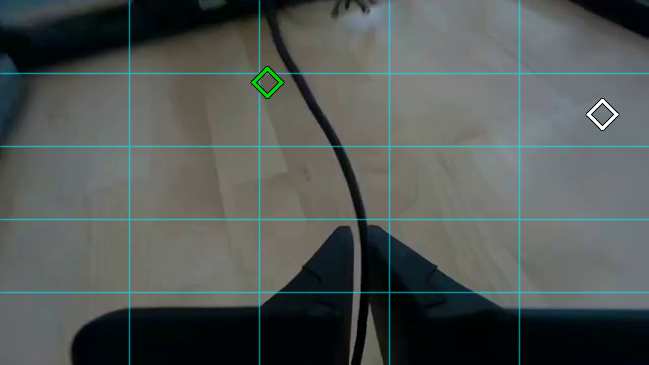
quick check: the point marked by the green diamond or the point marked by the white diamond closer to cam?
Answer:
The point marked by the white diamond.
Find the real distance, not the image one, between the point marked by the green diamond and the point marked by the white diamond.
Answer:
Around 23.6cm.
